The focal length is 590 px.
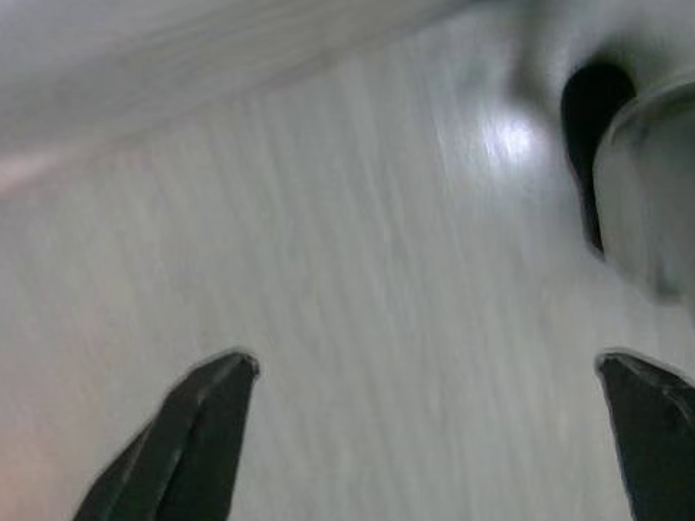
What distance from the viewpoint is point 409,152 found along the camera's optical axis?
62.6 cm

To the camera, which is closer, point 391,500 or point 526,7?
point 526,7

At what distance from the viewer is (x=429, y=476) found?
740mm

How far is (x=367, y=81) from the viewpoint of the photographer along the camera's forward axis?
621 mm

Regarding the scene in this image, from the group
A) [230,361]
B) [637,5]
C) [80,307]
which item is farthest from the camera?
[80,307]

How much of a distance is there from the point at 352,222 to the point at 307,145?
9.7cm

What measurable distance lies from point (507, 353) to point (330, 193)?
10.54 inches

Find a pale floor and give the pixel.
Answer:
(355,369)

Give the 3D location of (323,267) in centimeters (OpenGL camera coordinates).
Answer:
(-2.8, -0.8, -70.3)

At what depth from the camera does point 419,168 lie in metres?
0.628

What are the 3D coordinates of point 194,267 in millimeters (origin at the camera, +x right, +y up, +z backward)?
(-192, -9, -768)

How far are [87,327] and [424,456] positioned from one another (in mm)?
508

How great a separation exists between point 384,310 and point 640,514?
59.8 cm

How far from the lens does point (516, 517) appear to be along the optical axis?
72.0 centimetres

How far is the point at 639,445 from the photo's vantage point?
0.095 m

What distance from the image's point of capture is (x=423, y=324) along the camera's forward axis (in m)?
0.678

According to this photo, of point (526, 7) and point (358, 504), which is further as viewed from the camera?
point (358, 504)

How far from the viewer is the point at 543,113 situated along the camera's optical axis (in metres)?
0.583
